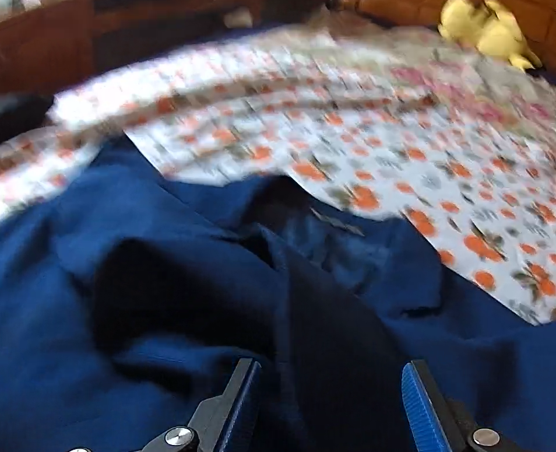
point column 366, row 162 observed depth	44.2 centimeters
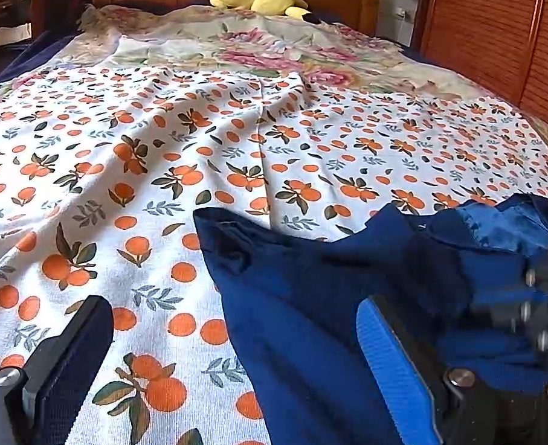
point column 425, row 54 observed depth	154.0 centimeters
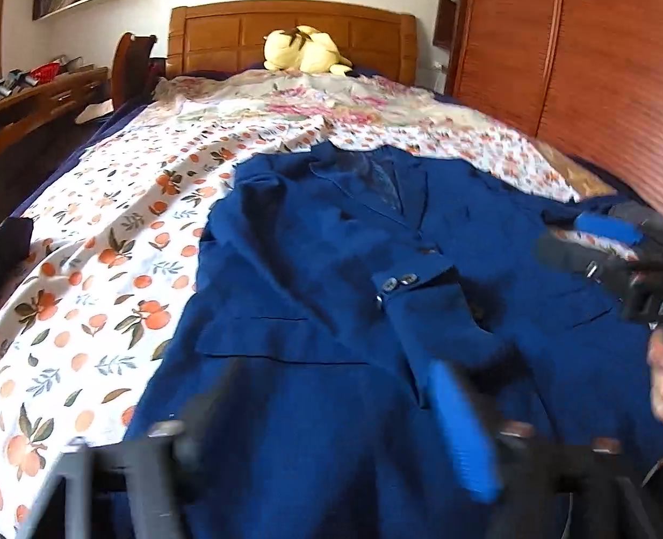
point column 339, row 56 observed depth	148.5 centimeters
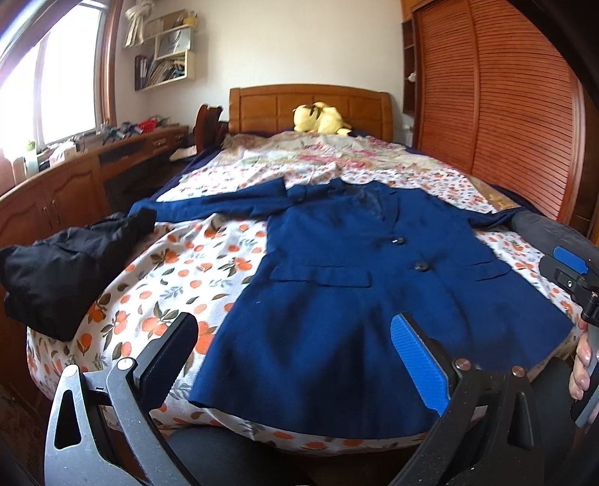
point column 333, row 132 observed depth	160.0 centimeters
